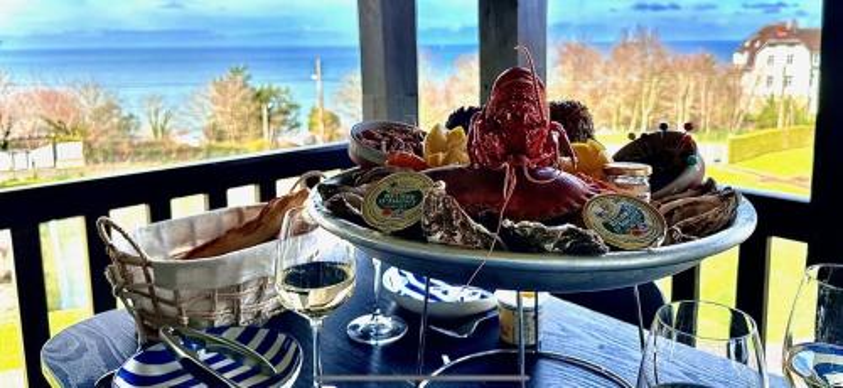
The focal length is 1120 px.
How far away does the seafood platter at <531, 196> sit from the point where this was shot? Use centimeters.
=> 108.9 cm
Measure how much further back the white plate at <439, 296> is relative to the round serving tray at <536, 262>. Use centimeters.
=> 51.2 cm
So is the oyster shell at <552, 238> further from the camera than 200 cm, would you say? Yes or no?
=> no
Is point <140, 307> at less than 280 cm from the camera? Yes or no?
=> yes
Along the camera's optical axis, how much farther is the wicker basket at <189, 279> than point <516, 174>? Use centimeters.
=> 19.4 cm
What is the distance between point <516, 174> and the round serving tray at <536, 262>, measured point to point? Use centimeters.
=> 14.4 cm
